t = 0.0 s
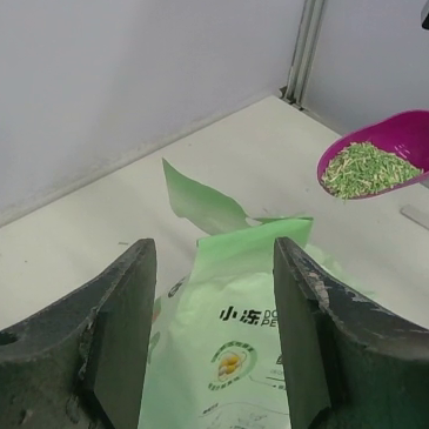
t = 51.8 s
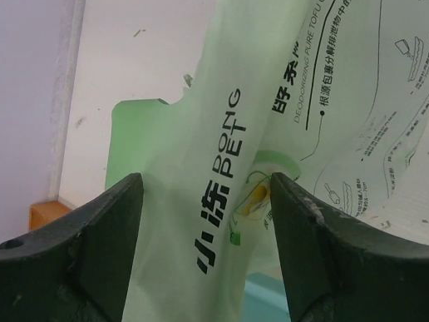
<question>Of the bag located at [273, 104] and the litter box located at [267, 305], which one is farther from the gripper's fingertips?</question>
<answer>The litter box</answer>
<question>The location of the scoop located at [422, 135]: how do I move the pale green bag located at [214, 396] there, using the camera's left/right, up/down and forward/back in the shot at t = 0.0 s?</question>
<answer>17.4 centimeters to the right, 21.2 centimeters up, 1.3 centimeters forward</answer>
